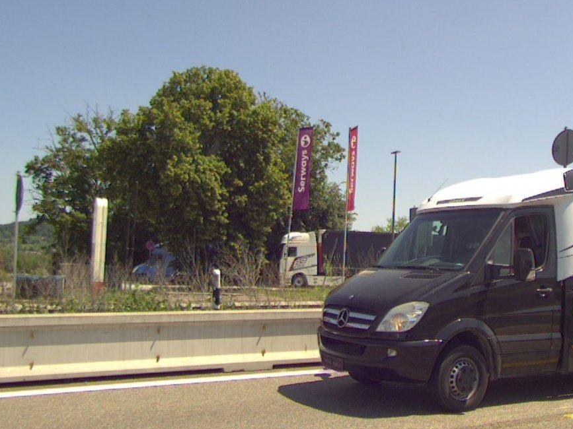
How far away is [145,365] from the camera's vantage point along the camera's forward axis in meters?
8.37

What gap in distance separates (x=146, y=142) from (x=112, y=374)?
2588 cm

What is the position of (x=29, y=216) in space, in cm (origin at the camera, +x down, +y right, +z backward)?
(26, -2010, -5292)

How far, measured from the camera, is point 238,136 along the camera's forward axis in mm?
32167

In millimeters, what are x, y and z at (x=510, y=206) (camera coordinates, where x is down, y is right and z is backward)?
(-90, 2604, -7401)

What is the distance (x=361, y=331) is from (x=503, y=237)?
2.69 metres

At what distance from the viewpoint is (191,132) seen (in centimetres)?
2992

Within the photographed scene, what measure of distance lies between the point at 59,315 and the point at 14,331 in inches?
20.5

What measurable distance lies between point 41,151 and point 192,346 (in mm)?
49740

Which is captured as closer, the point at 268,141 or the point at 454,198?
the point at 454,198

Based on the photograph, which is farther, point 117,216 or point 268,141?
point 117,216

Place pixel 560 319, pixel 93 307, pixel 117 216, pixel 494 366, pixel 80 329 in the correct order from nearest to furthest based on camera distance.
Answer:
1. pixel 494 366
2. pixel 560 319
3. pixel 80 329
4. pixel 93 307
5. pixel 117 216

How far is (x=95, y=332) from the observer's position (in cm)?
821

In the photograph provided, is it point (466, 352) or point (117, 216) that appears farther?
point (117, 216)

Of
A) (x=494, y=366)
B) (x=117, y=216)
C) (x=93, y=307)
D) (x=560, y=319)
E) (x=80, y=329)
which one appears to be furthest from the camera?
(x=117, y=216)

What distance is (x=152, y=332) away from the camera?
8534 mm

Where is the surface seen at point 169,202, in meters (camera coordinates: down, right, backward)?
(-0.53, -5.41, -30.89)

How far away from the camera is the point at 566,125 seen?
13.8m

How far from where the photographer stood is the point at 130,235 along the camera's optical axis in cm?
5096

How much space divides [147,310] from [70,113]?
44540 millimetres

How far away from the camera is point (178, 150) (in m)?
29.5

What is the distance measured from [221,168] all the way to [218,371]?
23.1m

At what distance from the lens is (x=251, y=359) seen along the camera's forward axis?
9002mm
